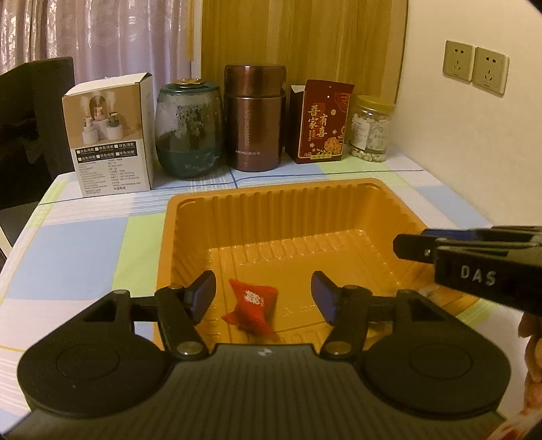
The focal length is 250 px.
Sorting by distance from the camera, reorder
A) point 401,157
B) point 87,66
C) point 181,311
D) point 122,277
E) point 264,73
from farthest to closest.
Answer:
point 87,66 > point 401,157 > point 264,73 > point 122,277 > point 181,311

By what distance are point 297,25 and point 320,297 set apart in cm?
51.9

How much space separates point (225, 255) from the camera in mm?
290

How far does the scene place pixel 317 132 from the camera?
0.465 metres

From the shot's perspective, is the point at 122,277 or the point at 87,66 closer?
the point at 122,277

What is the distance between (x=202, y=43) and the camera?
38.7 centimetres

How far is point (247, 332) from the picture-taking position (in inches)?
8.35

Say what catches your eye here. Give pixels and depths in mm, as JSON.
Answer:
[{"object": "table", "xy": [85, 250], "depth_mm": 267}, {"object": "red candy", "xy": [252, 306], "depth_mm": 206}]

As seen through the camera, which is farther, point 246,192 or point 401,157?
point 401,157

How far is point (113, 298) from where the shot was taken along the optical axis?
81 mm

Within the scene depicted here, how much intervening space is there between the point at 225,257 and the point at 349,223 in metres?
0.168

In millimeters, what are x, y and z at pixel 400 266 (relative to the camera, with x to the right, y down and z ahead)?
(159, 62, 262)

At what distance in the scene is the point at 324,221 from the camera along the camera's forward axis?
0.318 m

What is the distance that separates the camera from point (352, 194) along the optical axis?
12.25 inches

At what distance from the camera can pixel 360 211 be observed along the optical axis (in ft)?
1.060

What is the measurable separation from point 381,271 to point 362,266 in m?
0.025

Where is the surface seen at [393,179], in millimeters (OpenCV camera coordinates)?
(268, -72, 474)

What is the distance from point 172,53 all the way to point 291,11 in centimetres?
86.7
